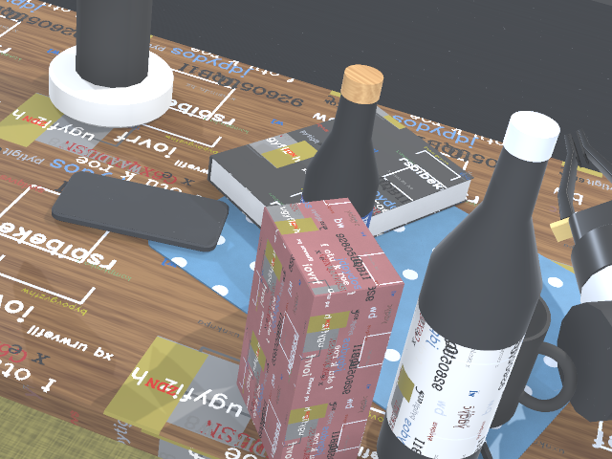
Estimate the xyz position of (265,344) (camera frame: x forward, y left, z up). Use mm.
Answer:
(748, 30, -84)

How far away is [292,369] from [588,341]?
0.242m

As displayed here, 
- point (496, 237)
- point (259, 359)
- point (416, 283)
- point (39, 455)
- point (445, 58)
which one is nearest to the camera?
point (496, 237)

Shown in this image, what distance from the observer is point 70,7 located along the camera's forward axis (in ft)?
4.859

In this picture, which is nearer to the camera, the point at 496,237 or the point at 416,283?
the point at 496,237

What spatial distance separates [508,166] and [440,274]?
3.47 inches

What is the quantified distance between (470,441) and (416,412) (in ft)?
0.153

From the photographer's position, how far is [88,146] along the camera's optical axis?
1057 mm

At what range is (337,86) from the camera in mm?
1407

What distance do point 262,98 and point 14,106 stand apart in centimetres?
27.6

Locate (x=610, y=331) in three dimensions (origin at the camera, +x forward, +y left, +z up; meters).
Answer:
(0.760, -0.225, -0.075)

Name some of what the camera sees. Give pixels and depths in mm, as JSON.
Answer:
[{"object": "box", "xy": [316, 329], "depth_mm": 670}, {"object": "bottle", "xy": [472, 310], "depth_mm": 655}]

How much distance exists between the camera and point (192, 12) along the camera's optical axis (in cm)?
141.9

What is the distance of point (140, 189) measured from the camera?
0.995m

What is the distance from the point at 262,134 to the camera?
1125 millimetres

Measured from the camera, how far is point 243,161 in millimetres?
1021

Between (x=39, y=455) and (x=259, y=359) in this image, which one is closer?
(x=259, y=359)

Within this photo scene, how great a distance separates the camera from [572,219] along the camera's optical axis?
2.978 feet
